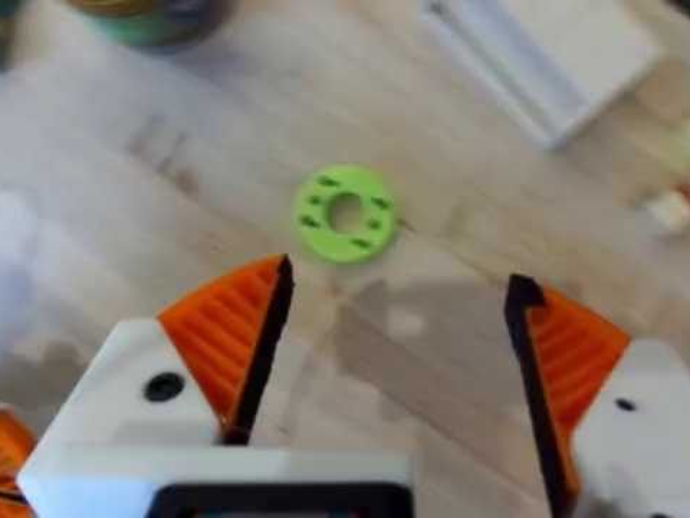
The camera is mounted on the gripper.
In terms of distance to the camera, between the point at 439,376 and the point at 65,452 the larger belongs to the point at 439,376.
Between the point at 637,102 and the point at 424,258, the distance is 245 mm.
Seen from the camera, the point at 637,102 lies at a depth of 465 mm.
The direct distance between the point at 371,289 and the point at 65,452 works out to 355 mm.
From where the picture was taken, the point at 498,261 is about 467 mm away.
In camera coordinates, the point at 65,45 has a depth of 512 mm.
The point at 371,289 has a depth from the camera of 474 mm.
